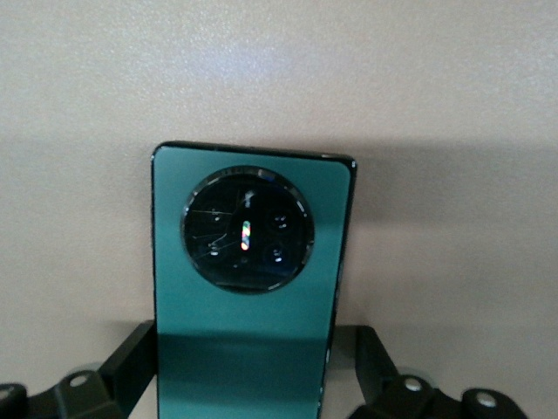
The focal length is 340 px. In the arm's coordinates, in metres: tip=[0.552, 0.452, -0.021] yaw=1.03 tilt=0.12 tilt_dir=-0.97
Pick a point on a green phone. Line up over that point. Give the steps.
Green phone: at (248, 288)
Spot straight below the gripper: (258, 333)
Error right in the image ≈ 0.001 m
Error up in the image ≈ 0.039 m
Image right, in the arm's axes = (cos(yaw), sin(yaw)) = (cos(1.03), sin(1.03)) = (0.515, 0.857)
Image up, in the arm's axes = (-sin(yaw), cos(yaw)) = (-0.857, 0.515)
Move = error right × image right + error up × image up = 0.001 × (0.515, 0.857) + 0.039 × (-0.857, 0.515) = (-0.033, 0.021) m
Target = tip + move = (0.552, 0.452) + (-0.033, 0.021) = (0.519, 0.473) m
Distance to move = √((-0.033)² + 0.021²) = 0.039 m
Already lined up (within 0.02 m)? 0.039 ≥ 0.02, so no
